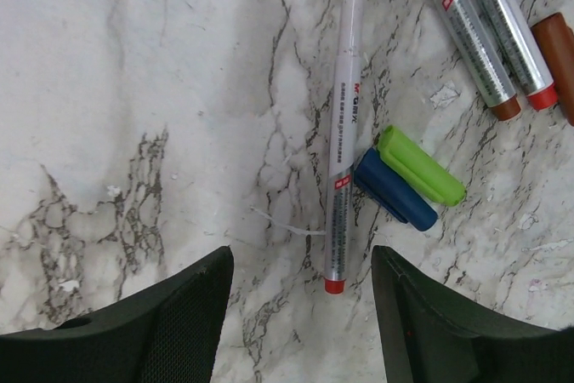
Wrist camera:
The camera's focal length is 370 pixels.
> Pushing it toward the image centre, which direction does the green cap @ (407,159) go: left or right?
Left.
> Would shifting the gripper to the right, as the camera sees it, shrink its sideways misalignment with the green cap @ (407,159)?
Yes.
